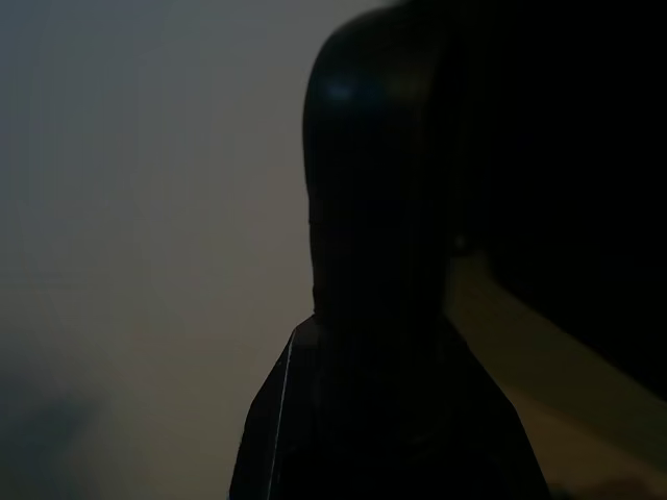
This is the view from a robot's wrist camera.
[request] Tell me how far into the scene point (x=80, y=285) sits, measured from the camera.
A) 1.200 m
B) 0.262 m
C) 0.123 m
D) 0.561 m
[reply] B) 0.262 m
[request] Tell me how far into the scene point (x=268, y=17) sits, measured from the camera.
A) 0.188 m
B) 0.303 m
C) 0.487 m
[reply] A) 0.188 m
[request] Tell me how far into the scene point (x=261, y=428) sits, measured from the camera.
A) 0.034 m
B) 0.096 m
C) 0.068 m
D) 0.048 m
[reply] C) 0.068 m
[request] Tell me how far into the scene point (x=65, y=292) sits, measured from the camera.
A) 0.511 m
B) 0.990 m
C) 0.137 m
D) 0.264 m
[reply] D) 0.264 m
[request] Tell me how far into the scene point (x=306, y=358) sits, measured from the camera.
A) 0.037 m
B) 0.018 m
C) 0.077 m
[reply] C) 0.077 m
